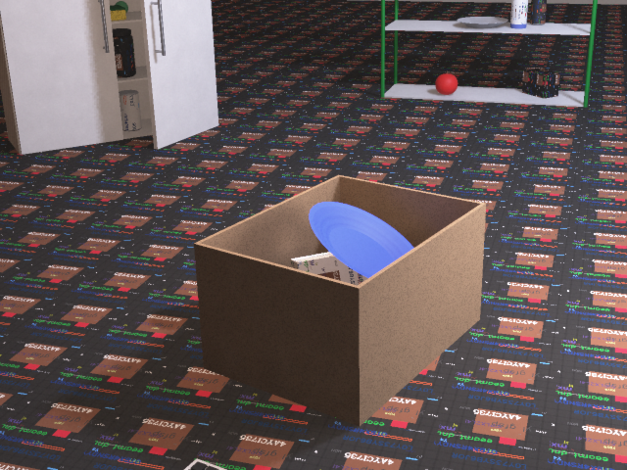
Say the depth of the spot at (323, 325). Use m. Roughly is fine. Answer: 1.2
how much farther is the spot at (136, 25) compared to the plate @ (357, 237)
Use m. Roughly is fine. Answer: 1.4
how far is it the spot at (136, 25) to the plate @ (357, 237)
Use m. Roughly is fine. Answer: 1.7
